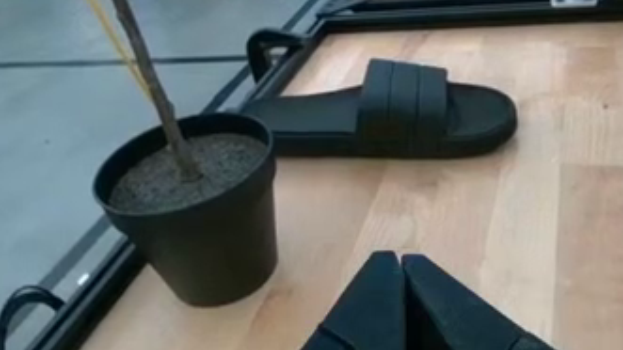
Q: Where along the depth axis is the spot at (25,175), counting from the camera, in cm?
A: 246.5 cm.
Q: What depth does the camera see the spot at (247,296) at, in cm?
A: 42.9 cm.
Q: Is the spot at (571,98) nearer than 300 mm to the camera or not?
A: No.
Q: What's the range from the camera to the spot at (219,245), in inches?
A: 15.3 in.
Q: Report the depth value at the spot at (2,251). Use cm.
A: 206.8 cm.
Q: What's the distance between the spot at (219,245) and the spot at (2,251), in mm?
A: 1947 mm.
